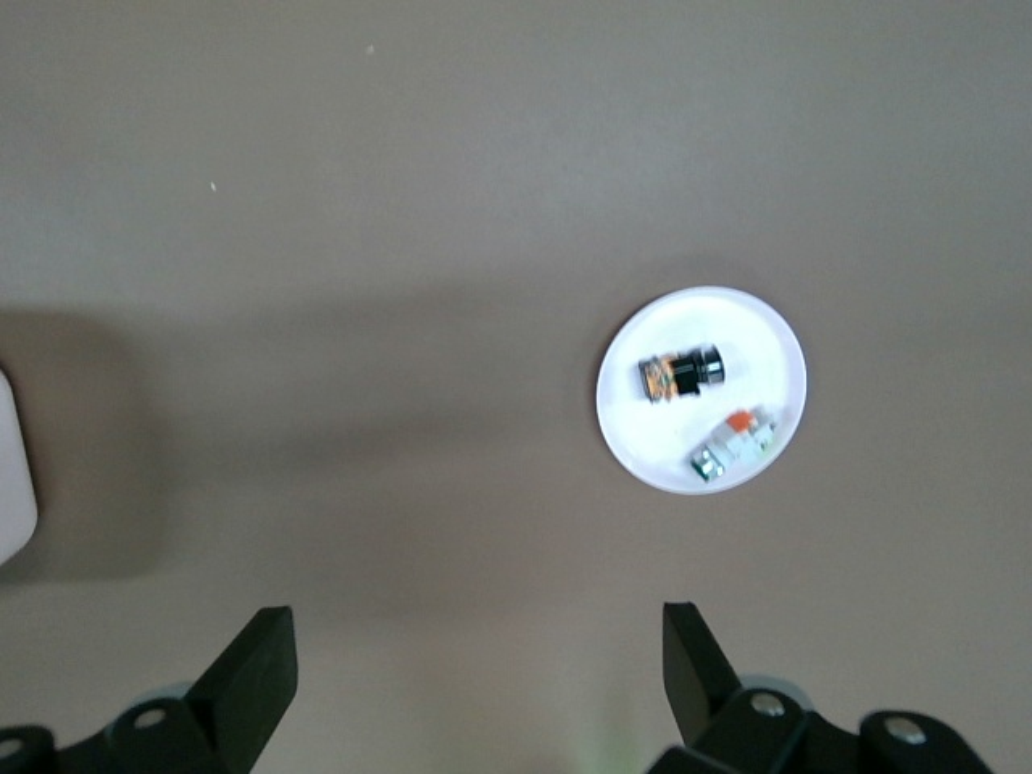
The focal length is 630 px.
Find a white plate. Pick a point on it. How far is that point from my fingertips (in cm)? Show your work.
Where the fingertips would meet: pixel (478, 616), depth ≈ 16.4 cm
White plate: pixel (653, 436), depth ≈ 56.3 cm
Ahead = object depth - fingertip depth = 56.3 - 16.4 = 39.9 cm
Right of the fingertips ≈ 13.2 cm
Down from the fingertips ≈ -1.8 cm
Total distance = √(ahead² + right² + down²) = √(39.9² + 13.2² + (-1.8)²) = 42.1 cm
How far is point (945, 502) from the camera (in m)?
0.591
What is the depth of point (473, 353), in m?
0.545
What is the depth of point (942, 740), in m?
0.093
